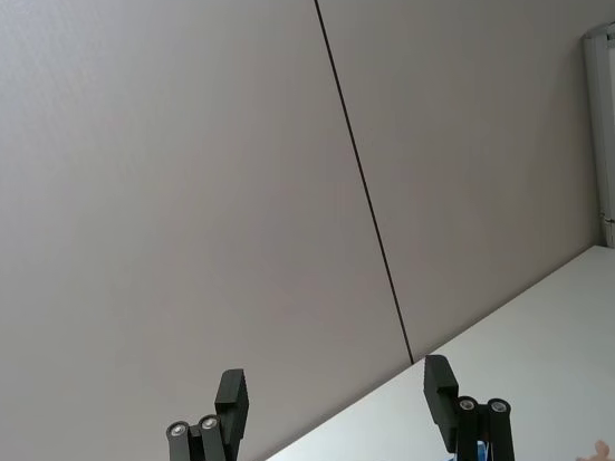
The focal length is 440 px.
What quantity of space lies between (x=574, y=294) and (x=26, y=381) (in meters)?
0.708

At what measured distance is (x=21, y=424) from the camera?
41.9cm

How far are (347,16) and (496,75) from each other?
24.1 centimetres

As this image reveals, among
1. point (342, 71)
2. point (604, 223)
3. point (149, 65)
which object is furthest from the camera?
point (604, 223)

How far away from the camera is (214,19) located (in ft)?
1.434

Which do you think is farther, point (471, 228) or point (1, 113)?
point (471, 228)

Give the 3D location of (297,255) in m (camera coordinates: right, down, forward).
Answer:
(-0.011, 0.029, 0.515)

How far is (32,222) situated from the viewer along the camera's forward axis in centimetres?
39.9

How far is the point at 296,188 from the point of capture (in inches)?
19.74

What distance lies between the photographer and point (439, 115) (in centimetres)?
56.9

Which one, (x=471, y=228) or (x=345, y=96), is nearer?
(x=345, y=96)

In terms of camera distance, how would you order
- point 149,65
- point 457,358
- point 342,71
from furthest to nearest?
point 457,358, point 342,71, point 149,65

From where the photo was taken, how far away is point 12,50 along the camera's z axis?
373 millimetres

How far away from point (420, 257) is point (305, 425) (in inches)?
10.46

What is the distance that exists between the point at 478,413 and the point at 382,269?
42.0cm

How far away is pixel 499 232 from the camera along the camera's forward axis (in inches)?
25.64

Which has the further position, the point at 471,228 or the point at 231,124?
the point at 471,228

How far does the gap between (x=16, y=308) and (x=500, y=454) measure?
419 millimetres

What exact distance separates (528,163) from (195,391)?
56.1 cm

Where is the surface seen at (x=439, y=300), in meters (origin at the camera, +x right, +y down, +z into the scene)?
(0.188, 0.100, 0.623)

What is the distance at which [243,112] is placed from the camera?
1.521 feet

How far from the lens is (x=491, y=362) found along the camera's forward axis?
1.882 feet

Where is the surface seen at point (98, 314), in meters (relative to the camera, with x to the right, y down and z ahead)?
(-0.204, 0.082, 0.434)
